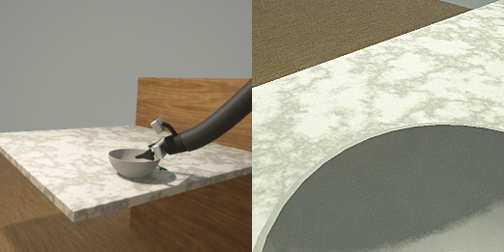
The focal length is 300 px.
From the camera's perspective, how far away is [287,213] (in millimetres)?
138

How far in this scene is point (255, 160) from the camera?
0.870 feet

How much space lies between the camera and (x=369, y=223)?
0.587 feet

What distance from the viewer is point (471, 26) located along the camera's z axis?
63.2 centimetres

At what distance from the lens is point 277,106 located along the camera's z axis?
1.099ft

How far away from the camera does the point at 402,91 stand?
0.374 m
